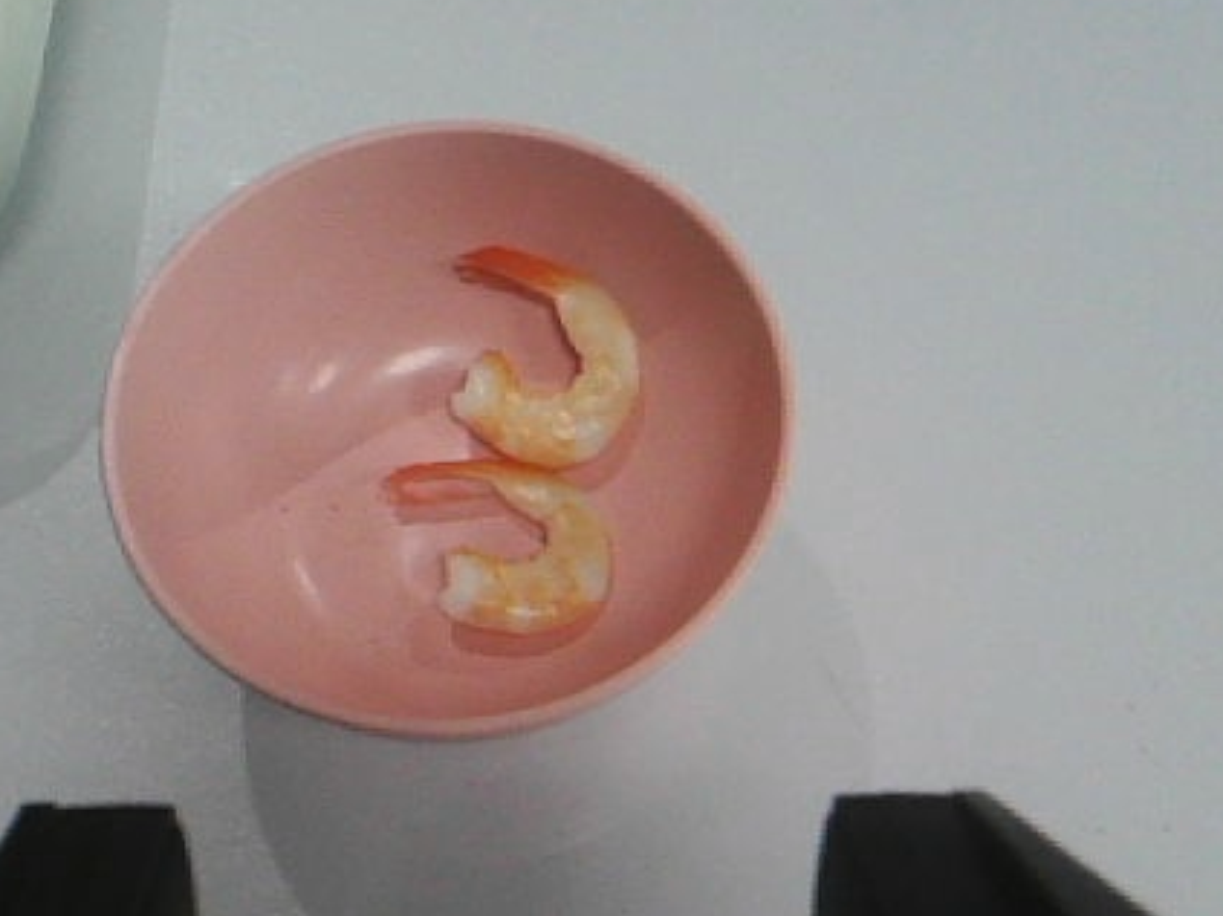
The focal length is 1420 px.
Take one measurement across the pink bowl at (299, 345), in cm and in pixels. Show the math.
True size ≈ 13.1 cm
Opposite edges: (105, 430), (787, 430)
Apparent size = 787 - 105 = 682 px
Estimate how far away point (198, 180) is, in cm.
37.7
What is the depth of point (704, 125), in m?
0.376
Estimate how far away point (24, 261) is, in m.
0.370
